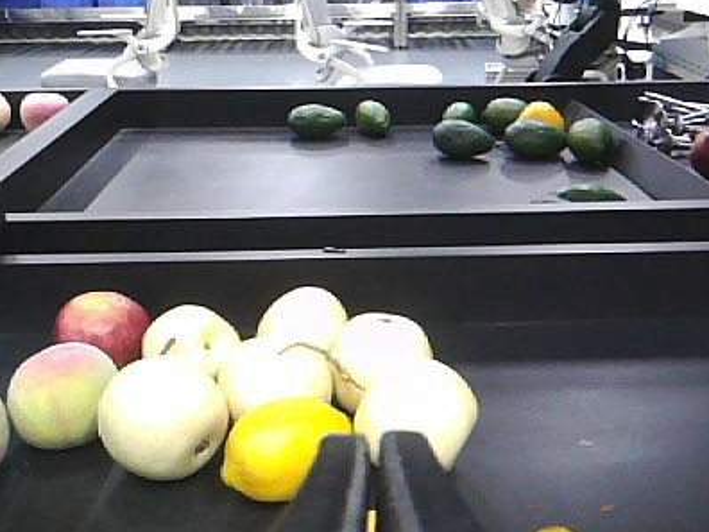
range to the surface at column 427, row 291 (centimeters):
83
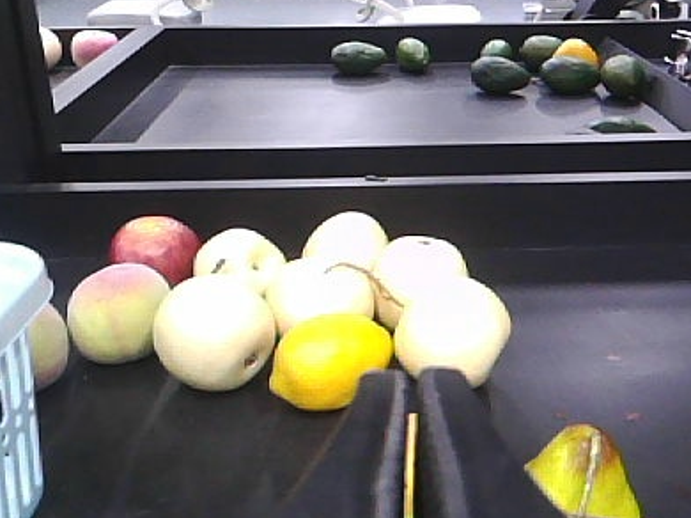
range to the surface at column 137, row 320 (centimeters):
68
